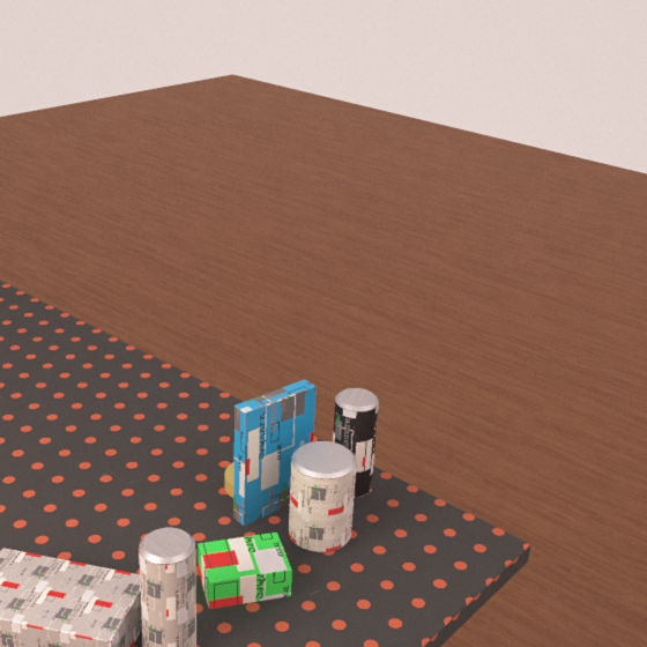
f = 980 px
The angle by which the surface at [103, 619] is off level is 0°.
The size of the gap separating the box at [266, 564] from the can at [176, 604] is 1.6 in.
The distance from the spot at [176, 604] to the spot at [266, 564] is 5.8 in.
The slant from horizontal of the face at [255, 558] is 0°.
